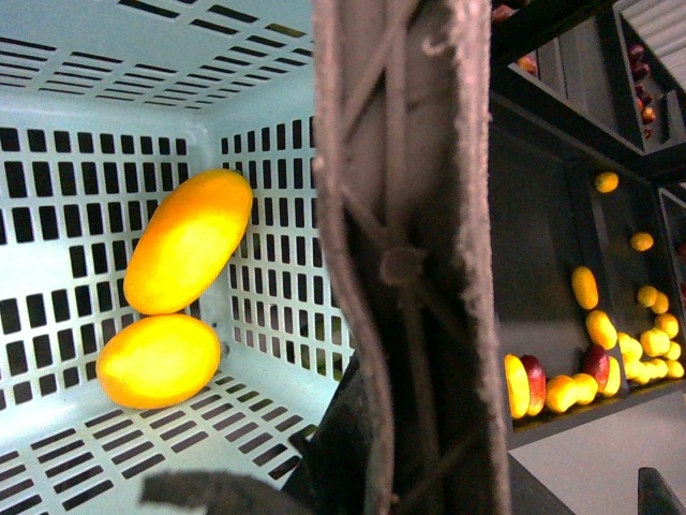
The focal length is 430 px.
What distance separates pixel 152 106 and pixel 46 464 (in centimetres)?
23.4

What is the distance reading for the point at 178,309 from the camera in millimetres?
294

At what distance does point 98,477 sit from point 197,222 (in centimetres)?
15.7

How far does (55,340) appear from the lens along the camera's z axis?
0.918 feet

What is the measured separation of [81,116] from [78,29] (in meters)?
0.114

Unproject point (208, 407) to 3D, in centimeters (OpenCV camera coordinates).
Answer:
(-9.4, 10.1, 29.9)

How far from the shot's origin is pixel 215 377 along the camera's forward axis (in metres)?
0.337

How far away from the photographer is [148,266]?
0.880 feet

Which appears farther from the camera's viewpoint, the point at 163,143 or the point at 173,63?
the point at 163,143

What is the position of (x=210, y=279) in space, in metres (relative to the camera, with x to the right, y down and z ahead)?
(-0.090, 0.011, 0.292)

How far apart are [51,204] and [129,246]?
0.053m

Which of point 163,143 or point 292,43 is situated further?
point 163,143

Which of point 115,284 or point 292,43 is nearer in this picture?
point 292,43

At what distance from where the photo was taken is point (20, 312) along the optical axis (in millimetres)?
267

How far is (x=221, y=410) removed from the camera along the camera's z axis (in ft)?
0.969

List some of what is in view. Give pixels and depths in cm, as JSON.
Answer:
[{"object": "lemon", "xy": [158, 359], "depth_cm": 27.5}, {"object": "mango", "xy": [190, 243], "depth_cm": 27.1}]

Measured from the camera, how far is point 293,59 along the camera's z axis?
229mm

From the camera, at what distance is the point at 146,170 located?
30.8 cm
